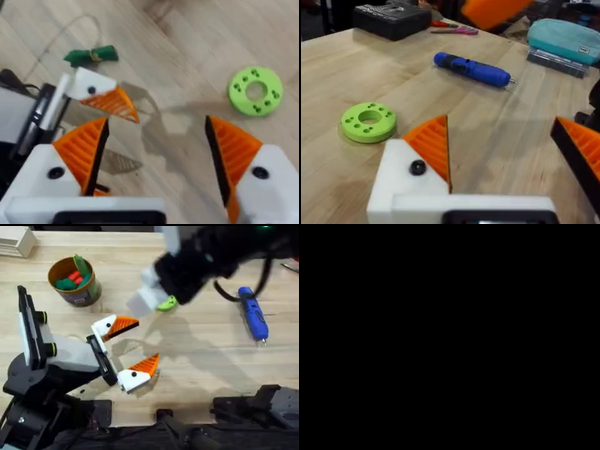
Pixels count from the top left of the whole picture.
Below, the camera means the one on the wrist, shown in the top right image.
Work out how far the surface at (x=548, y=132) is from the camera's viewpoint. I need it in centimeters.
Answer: It's 47.8 cm away.
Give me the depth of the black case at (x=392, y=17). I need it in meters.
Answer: Somewhere near 0.691 m.
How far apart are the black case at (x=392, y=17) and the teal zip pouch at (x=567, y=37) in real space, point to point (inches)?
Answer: Roughly 22.4 in.
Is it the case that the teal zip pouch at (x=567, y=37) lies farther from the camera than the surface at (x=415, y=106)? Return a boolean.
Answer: True
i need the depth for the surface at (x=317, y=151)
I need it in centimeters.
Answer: 33.5 cm, roughly.
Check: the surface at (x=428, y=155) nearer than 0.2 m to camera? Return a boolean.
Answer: True
